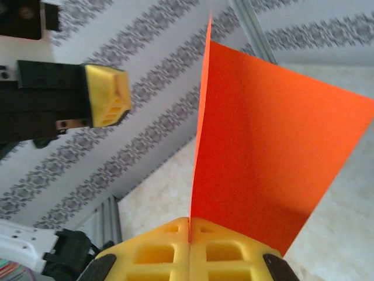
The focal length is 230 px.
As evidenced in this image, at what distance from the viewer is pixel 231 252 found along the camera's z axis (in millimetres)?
72

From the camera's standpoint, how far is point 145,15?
663 millimetres

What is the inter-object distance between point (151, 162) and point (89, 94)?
608 millimetres

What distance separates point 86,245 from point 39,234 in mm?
90

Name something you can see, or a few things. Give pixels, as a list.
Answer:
- paper plane [275, 152]

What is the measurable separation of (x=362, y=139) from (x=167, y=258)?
44.8 cm

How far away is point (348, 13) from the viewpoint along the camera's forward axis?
50.1 cm

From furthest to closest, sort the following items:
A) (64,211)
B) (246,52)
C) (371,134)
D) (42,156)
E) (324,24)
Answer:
1. (246,52)
2. (64,211)
3. (42,156)
4. (324,24)
5. (371,134)

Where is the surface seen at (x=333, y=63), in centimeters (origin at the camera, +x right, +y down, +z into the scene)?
(38.9, -21.0, 60.2)

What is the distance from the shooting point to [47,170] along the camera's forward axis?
699mm

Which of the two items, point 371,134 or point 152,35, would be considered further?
point 152,35

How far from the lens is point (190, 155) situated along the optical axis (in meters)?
0.684

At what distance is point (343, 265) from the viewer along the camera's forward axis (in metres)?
0.285

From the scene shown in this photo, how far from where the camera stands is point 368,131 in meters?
0.398

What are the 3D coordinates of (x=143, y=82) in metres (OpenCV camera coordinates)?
(-0.137, -0.190, 0.719)

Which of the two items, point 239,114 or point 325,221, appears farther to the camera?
point 325,221

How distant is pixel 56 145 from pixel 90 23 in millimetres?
362

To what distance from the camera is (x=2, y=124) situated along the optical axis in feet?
0.590
